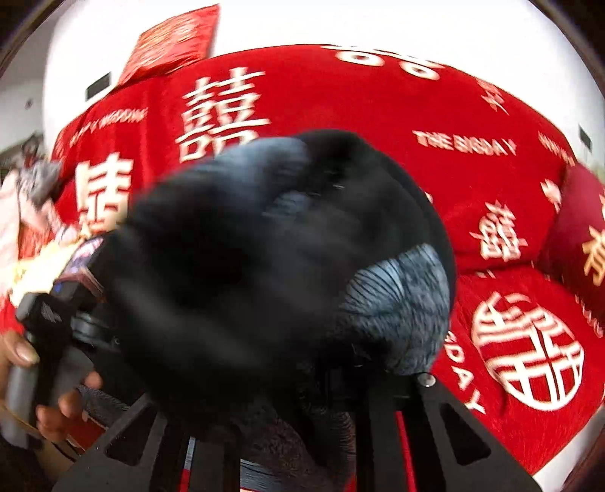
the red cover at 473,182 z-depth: 0.418 metres
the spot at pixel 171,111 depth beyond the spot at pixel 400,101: 0.078 metres
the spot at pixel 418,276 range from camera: 0.071 metres
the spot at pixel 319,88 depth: 0.425 metres
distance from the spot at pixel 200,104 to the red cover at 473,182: 0.706 metres
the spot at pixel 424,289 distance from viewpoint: 0.070 metres
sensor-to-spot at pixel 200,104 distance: 0.470 metres
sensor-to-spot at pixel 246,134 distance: 0.465 metres
